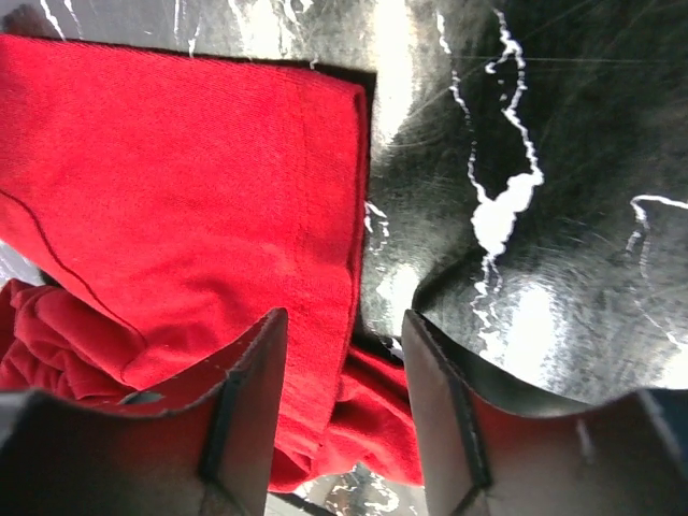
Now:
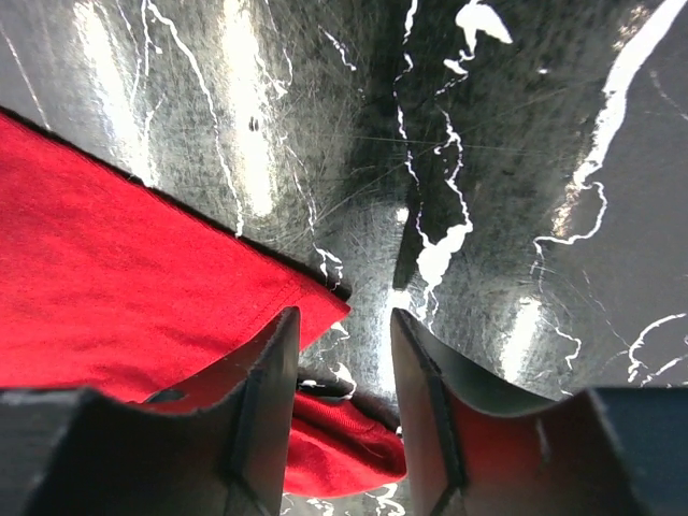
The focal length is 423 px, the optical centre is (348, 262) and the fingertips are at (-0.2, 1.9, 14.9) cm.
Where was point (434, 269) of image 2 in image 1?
[494, 233]
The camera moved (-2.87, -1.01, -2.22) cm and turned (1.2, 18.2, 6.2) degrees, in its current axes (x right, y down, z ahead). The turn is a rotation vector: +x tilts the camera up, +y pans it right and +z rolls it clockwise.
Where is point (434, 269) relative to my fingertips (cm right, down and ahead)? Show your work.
Same point in image 1: (494, 233)
Lens distortion: small
Corrected for the turn = (494, 233) rotated by (-1.2, -18.2, -6.2) degrees = (351, 236)
Parallax in x = 351 − 434 = -83 px
Pixels from centre = 351 − 348 = 3 px
Depth = (focal length × move right − pixels from centre × move ahead) ÷ parallax = (423 × (-2.87) − 3 × (-2.22)) ÷ (-83) = (-1214.01 − (-6.66)) ÷ (-83) = -1207.35 ÷ (-83) = 14.5 cm
Right of the camera = (x − centre x) × depth ÷ focal length = (434 − 348) × 14.5 ÷ 423 = 2.9 cm
Down from the camera = (y − centre y) × depth ÷ focal length = (269 − 262) × 14.5 ÷ 423 = 0.2 cm
Offset = (right, down, depth) − fingertips = (2.9, 0.2, 14.5) − (-0.2, 1.9, 14.9) = (3.1, -1.7, -0.4) cm
Between the fingers? maybe
